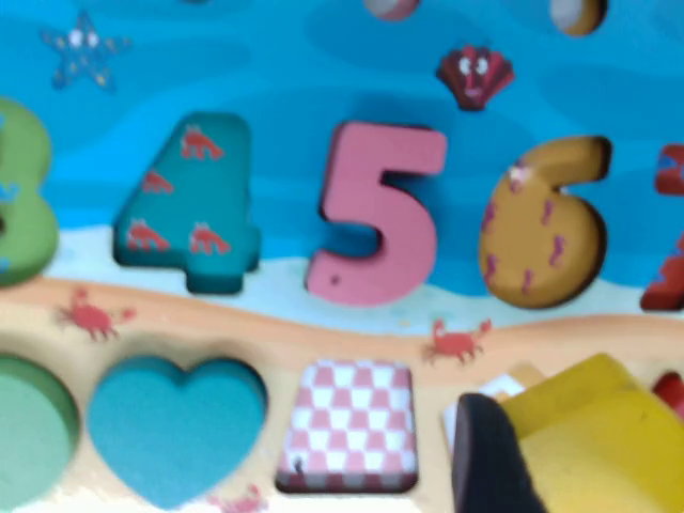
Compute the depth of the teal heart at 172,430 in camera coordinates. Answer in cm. That's 14.0 centimeters.
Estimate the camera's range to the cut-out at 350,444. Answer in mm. About 158 millimeters from the camera.
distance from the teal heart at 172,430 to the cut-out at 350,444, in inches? Approximately 1.7 inches.
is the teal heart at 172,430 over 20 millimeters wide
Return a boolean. true
